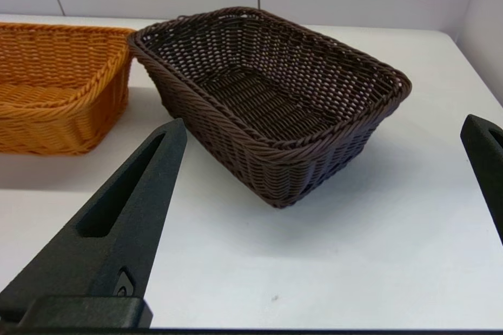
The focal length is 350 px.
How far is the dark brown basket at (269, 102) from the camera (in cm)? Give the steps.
True size: about 18.6 cm
Edge pixels: (202, 145), (302, 26)
Size in pixels = sqrt((302 - 202)^2 + (145 - 26)^2) = 155 px
Distance = focal length * true size / size in pixels = 350 * 18.6 / 155 = 42.0 cm
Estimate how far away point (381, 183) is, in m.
0.353
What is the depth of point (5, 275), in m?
0.269
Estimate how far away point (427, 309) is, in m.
0.255
